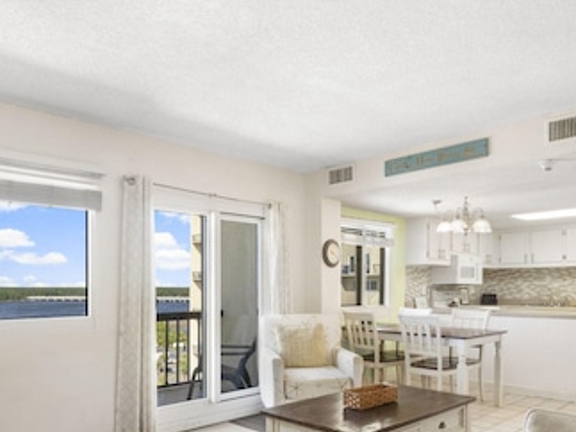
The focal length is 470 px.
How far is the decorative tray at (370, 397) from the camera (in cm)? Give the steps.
Endpoints: (342, 402), (398, 391)
Actual size ≈ 34.1 cm
Size in the image = √((398 - 342)² + (402 - 391)²) = 57 px
Depth = focal length · actual size / size in the image = 470 · 34.1 / 57 = 281.2 cm
